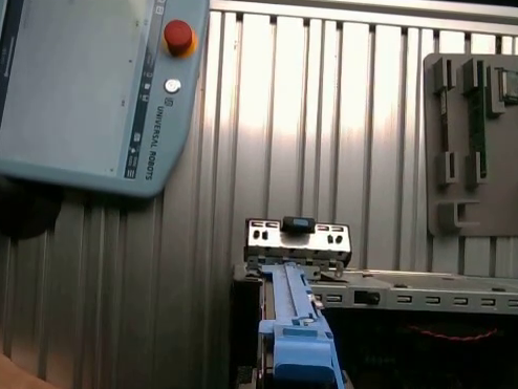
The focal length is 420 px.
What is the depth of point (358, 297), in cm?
30.9
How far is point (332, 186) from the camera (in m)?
0.48
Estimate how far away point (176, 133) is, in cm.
43.7
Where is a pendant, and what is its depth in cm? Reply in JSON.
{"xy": [83, 68], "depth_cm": 44.2}
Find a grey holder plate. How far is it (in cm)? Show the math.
Location: (513, 146)
Opposite edges: (510, 56), (510, 235)
Span in the image = 235 − 56 = 179 px
Actual span ≈ 21.5 cm
Distance from the camera = focal length × actual span ÷ span in the image = 420 × 21.5 ÷ 179 = 50.4 cm
